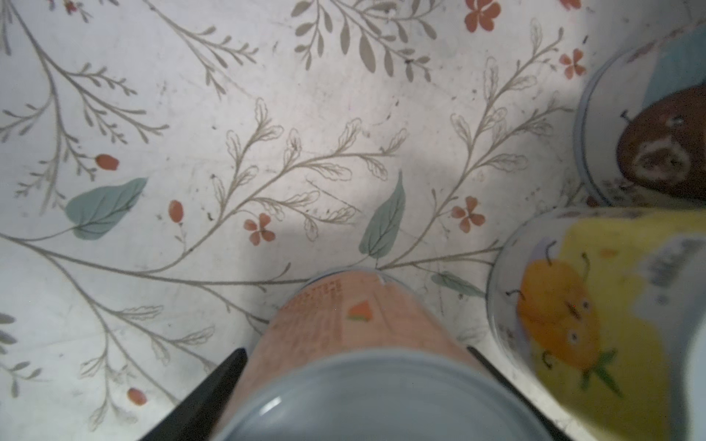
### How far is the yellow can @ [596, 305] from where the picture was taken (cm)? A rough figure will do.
Somewhere near 6cm.

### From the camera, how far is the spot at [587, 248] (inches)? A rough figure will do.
Roughly 3in.

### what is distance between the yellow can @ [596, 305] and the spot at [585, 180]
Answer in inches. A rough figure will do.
Straight line: 3in.

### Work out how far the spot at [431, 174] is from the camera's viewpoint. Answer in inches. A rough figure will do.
Estimated at 4in.

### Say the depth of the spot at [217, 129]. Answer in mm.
The spot at [217, 129] sits about 99mm away.

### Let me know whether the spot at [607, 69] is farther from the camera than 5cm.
Yes

